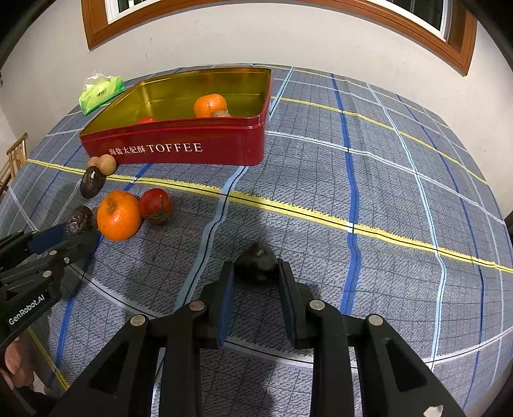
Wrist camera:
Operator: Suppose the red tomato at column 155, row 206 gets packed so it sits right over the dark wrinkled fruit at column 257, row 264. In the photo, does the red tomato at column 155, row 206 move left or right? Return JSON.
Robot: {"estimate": "right"}
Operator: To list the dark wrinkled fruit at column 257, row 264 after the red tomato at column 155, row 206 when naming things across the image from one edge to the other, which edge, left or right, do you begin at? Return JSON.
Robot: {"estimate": "left"}
